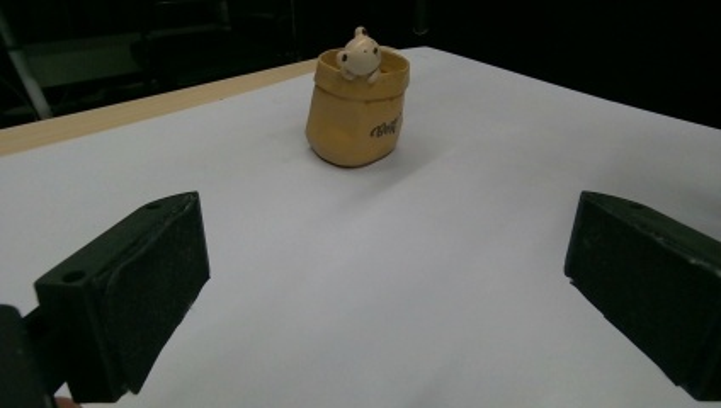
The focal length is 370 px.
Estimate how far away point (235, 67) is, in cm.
113.9
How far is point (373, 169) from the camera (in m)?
0.311
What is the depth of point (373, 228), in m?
0.249
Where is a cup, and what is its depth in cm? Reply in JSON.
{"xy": [356, 116], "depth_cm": 27.9}
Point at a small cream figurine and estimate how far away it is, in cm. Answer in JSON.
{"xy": [357, 56], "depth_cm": 24.7}
